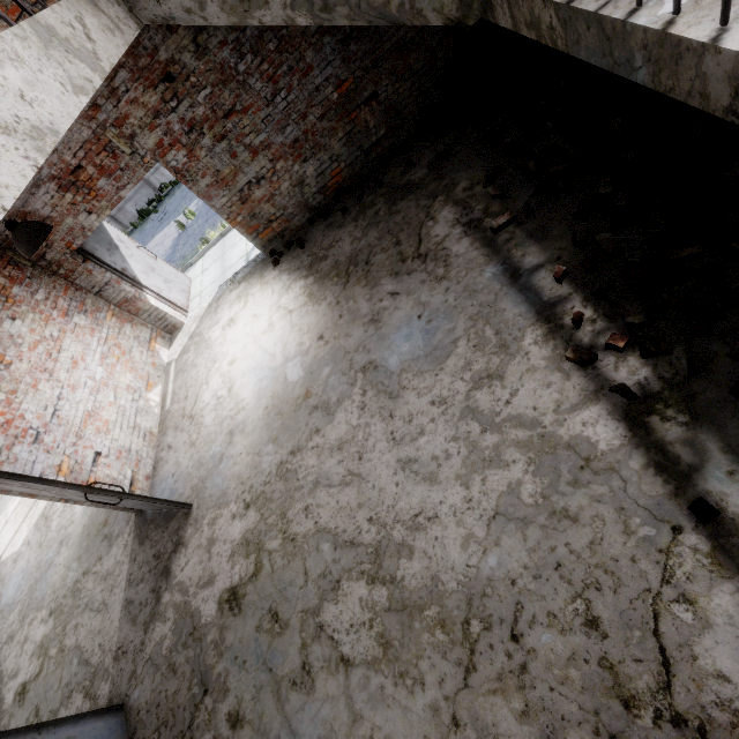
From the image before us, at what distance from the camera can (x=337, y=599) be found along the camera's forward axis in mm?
3412

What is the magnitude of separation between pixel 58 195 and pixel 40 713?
24.1ft

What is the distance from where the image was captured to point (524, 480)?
298 cm

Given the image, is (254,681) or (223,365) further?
(223,365)

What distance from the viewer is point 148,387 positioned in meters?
6.91

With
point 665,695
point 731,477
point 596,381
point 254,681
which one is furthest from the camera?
point 254,681

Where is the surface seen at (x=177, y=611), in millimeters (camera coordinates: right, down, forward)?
(-2321, 2921, 4461)

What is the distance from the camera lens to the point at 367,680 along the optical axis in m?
2.98

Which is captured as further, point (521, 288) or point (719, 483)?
point (521, 288)

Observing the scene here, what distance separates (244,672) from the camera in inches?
142

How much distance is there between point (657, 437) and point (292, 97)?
610 cm

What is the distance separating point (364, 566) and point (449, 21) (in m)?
4.94

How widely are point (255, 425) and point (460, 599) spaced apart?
3384 mm

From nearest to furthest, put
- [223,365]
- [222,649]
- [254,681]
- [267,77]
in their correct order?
[254,681] → [222,649] → [267,77] → [223,365]

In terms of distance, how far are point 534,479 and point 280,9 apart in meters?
4.26

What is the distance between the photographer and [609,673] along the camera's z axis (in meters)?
2.26

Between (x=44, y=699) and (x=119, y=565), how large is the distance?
1.88m

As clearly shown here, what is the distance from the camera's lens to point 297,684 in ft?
10.8

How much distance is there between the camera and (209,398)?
6.10 metres

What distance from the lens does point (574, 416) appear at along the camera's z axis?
298cm

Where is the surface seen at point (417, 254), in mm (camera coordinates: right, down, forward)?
(626, -1500, 4824)

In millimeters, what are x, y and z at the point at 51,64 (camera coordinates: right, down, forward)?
(-1383, -1328, 1606)

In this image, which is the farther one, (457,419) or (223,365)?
(223,365)
